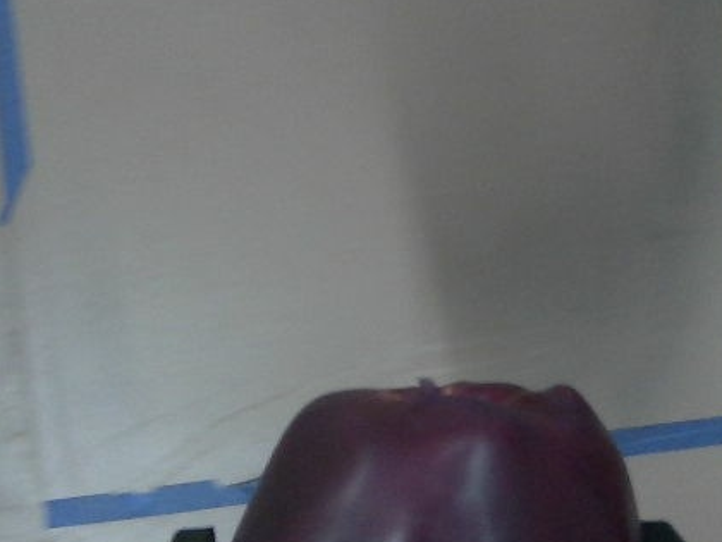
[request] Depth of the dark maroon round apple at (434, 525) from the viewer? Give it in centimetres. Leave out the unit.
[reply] 13.3
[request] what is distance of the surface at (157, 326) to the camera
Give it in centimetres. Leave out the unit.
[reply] 26.7
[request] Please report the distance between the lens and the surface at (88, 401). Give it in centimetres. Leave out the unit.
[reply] 26.9
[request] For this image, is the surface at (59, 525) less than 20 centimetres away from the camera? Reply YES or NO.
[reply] NO
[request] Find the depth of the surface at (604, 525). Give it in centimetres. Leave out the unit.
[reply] 13.9
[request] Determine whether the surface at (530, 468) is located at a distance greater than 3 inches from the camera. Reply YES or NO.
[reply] YES
